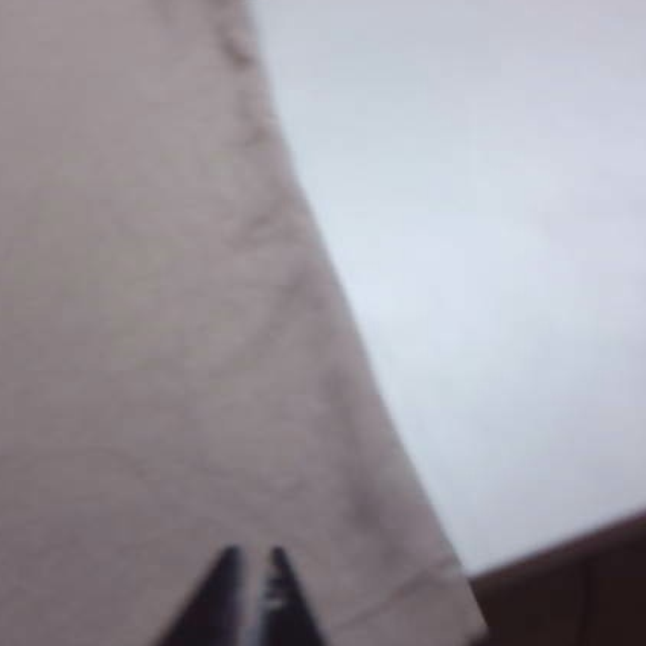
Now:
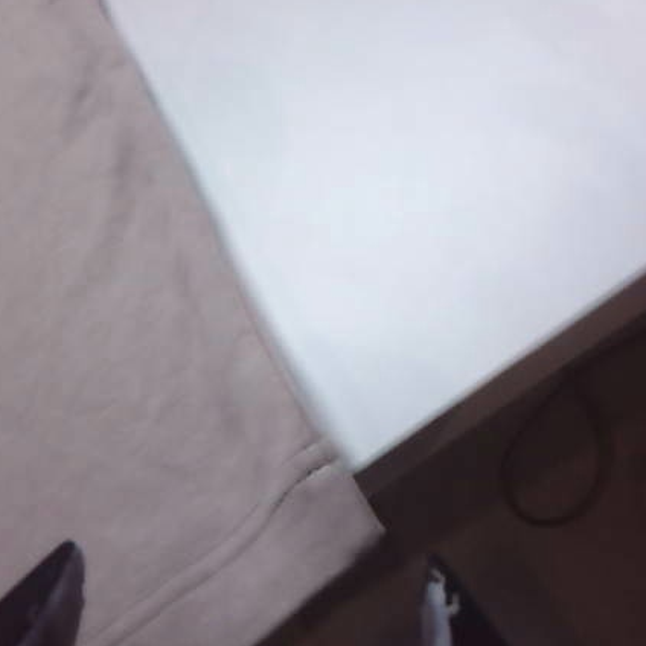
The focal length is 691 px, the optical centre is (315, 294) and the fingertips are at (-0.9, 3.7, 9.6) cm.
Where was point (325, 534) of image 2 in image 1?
[452, 617]
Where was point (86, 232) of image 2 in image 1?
[241, 327]
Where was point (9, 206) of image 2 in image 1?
[164, 286]
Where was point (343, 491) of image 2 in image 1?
[470, 587]
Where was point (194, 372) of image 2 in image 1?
[328, 464]
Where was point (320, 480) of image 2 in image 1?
[449, 574]
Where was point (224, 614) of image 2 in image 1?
out of view
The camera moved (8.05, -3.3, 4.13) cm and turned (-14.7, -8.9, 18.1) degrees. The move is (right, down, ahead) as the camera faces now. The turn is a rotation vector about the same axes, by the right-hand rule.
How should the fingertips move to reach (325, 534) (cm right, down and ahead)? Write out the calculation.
Same point in image 1: (452, 617)
Lens distortion: small
With the camera's turn undone = (452, 617) rotated by (14.7, 8.9, -18.1) degrees = (618, 361)
Shift in x = 618 - 325 = 293 px
Pixels from centre = 618 - 315 = 303 px
Depth = (focal length × move right - pixels from centre × move ahead) / shift = (691 × 8.05 - 303 × 4.13) / 293 = (5562.55 - 1251.39) / 293 = 4311.16 / 293 = 14.7 cm
Right of the camera = (x - centre x) × depth / focal length = (325 - 315) × 14.7 / 691 = 0.2 cm
Down from the camera = (y - centre y) × depth / focal length = (534 - 294) × 14.7 / 691 = 5.1 cm
From the fingertips = (right, down, depth) - fingertips = (0.2, 5.1, 14.7) - (-0.9, 3.7, 9.6) = (1.1, 1.4, 5.1) cm
Is that point where the fingertips would close? no
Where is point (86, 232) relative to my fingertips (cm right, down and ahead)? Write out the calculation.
Same point in image 1: (241, 327)
Lens distortion: small
With the camera's turn undone = (241, 327) rotated by (14.7, 8.9, -18.1) degrees = (333, 155)
Shift in x = 333 - 86 = 247 px
Pixels from centre = 333 - 315 = 18 px
Depth = (focal length × move right - pixels from centre × move ahead) / shift = (691 × 8.05 - 18 × 4.13) / 247 = (5562.55 - 74.34) / 247 = 5488.21 / 247 = 22.2 cm
Right of the camera = (x - centre x) × depth / focal length = (86 - 315) × 22.2 / 691 = -7.4 cm
Down from the camera = (y - centre y) × depth / focal length = (232 - 294) × 22.2 / 691 = -2.0 cm
From the fingertips = (right, down, depth) - fingertips = (-7.4, -2.0, 22.2) - (-0.9, 3.7, 9.6) = (-6.5, -5.7, 12.6) cm
Is that point where the fingertips would close? no
